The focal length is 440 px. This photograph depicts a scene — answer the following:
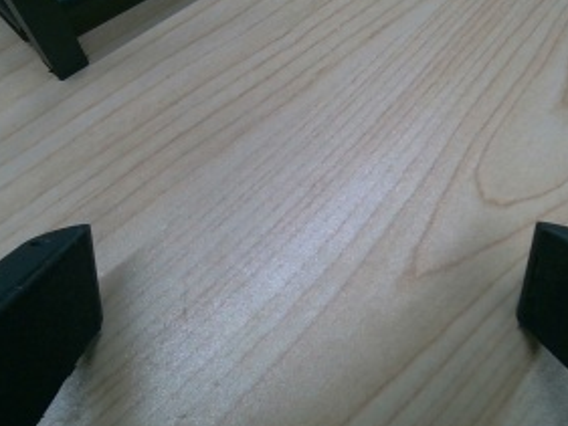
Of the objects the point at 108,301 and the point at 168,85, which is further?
the point at 168,85

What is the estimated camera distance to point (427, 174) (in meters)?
0.091

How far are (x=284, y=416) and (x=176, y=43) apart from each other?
0.085 meters

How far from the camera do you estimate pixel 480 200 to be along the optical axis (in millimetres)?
89

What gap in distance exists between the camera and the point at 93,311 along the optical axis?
0.069 m

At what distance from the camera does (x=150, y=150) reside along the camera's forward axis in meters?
0.090

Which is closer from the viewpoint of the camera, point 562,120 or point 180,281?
point 180,281

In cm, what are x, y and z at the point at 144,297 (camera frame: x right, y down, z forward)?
(-2.5, 1.5, 7.6)

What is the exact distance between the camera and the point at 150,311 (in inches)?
2.96

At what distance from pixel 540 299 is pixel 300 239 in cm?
4.0

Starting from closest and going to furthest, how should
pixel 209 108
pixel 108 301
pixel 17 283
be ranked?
pixel 17 283 → pixel 108 301 → pixel 209 108

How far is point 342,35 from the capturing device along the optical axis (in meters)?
0.108

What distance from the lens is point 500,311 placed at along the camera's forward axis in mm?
79

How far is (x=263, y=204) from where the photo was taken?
8.6cm

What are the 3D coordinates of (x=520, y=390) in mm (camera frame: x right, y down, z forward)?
(38, 29, 73)

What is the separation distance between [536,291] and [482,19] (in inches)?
3.00

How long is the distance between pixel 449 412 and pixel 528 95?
0.238 ft

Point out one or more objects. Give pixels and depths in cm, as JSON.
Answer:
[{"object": "rack", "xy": [49, 33], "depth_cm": 8.7}]
